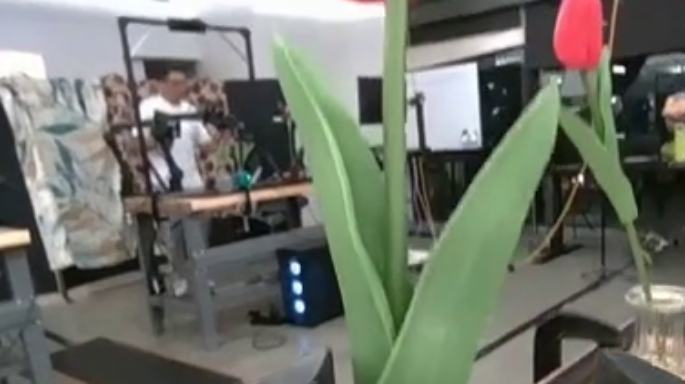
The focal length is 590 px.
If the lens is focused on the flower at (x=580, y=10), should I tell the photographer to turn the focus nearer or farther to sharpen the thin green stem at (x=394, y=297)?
Nearer
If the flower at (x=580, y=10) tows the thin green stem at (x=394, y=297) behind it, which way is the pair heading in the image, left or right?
Right
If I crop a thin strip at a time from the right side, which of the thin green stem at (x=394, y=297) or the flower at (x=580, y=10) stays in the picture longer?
The thin green stem
